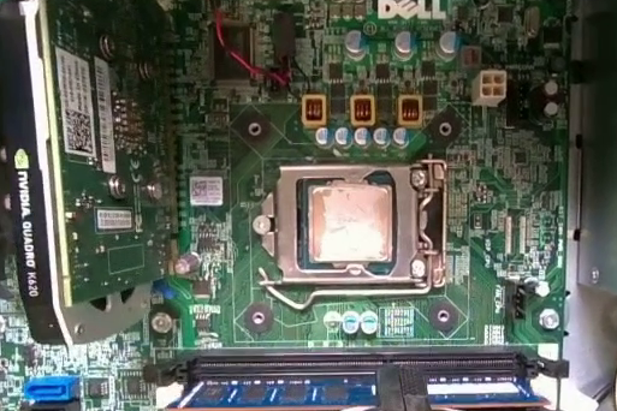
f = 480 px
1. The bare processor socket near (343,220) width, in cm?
Somewhere near 5.1 centimetres.
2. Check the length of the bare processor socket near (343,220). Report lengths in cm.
Probably 7.3 centimetres.
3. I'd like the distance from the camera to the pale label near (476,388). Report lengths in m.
Looks like 0.187 metres.
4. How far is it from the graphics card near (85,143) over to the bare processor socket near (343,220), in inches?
My estimate is 3.6 inches.
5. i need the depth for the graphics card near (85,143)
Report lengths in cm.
Roughly 12.6 centimetres.
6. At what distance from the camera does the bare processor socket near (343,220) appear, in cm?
It's roughly 18.5 centimetres from the lens.
